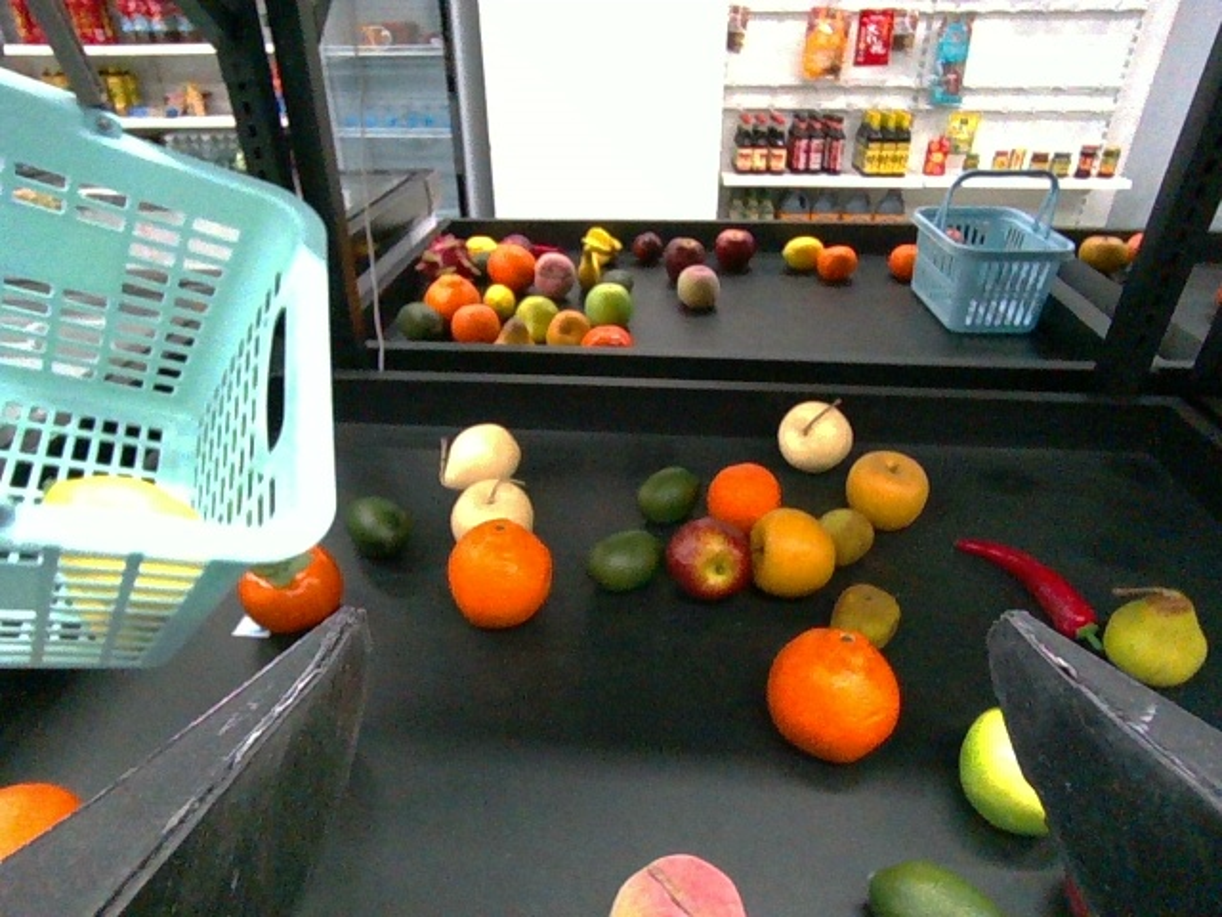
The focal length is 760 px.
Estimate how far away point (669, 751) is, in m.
0.595
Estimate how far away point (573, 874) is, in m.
0.514
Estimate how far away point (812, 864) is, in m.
0.516
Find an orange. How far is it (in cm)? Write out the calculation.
Pixel: (833, 688)
Edge pixels: (781, 733), (883, 656)
Size in the image = √((883 - 781)² + (733 - 656)²) = 128 px
True size ≈ 9.7 cm
Depth = focal length × true size / size in the image = 760 × 9.7 / 128 = 57.6 cm
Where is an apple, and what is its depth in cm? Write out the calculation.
Pixel: (707, 549)
Edge pixels: (667, 557), (749, 557)
Size in the image = 749 - 667 = 82 px
True size ≈ 7.8 cm
Depth = focal length × true size / size in the image = 760 × 7.8 / 82 = 72.3 cm
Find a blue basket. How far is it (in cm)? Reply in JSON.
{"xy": [163, 276], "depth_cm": 50.2}
